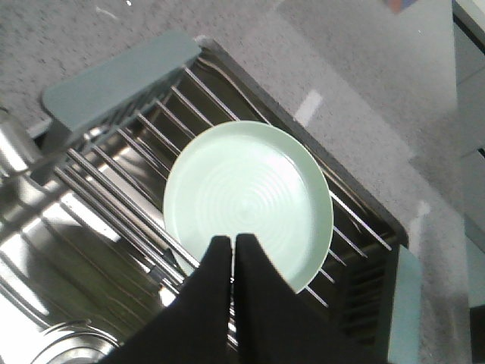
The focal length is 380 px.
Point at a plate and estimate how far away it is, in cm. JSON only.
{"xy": [245, 177], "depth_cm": 40.3}
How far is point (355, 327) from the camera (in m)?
0.384
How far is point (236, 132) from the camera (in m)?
0.399
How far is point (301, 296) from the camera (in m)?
0.430
